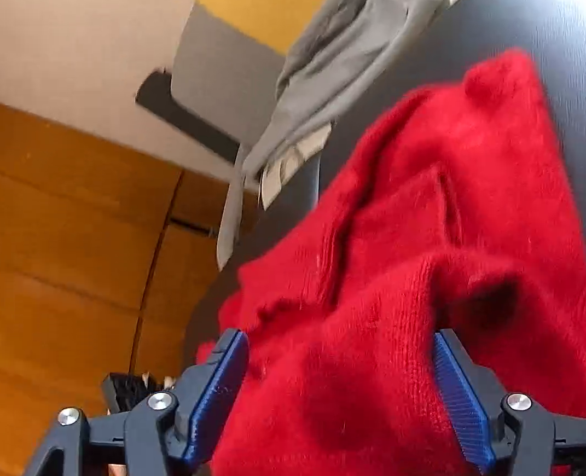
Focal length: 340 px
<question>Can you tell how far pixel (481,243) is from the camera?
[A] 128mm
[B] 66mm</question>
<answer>A</answer>
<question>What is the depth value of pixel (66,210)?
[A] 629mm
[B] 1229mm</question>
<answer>B</answer>
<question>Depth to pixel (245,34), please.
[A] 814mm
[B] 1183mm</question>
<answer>A</answer>
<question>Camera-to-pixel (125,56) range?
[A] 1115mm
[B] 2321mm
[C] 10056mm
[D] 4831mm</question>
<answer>A</answer>
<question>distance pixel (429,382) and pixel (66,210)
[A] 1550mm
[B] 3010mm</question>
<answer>A</answer>
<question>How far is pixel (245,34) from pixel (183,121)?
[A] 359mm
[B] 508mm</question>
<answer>B</answer>
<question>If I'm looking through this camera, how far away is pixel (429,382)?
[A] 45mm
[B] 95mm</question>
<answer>B</answer>
